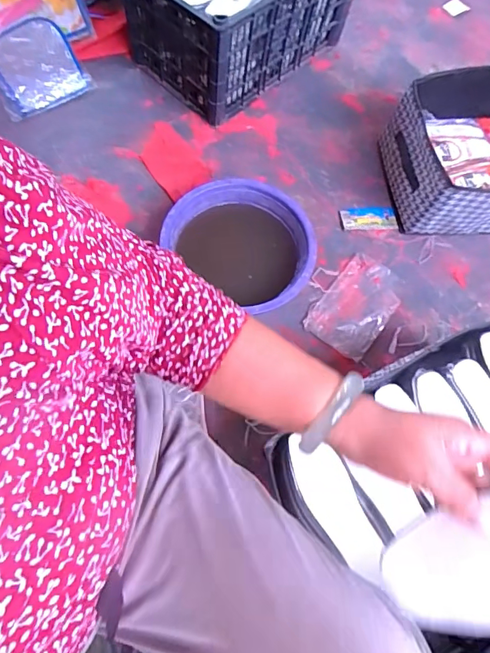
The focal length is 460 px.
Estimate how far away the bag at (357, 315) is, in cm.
92.5
